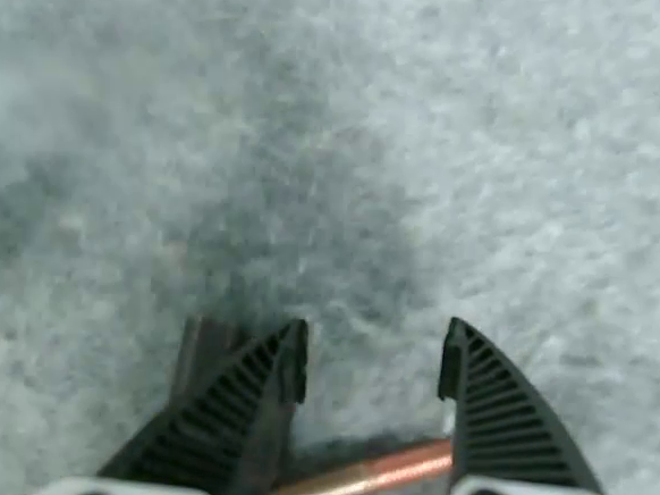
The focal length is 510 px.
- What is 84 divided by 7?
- 84 divided by 7 is 12.
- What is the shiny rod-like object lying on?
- On the mottled surface
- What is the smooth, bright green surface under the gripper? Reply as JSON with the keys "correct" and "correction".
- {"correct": false, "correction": "The surface is mottled grey, not bright green."}
- How far off is the point @ (x=362, y=475) from whoever took this picture (inches)?
- 5.8 inches
- Tell me how far into the scene the point @ (x=202, y=347) sits, measured from the camera. I need it in inches.
- 6.0 inches
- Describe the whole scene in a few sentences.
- Two ridged gripper fingers reach in from the bottom of a blurry view of a mottled grey surface. A shiny copper-orange, rod-like object lies at the bottom between them, and a dark brownish object is partly hidden by the left finger. The rest of the surface looks empty, with a soft darker patch across it.
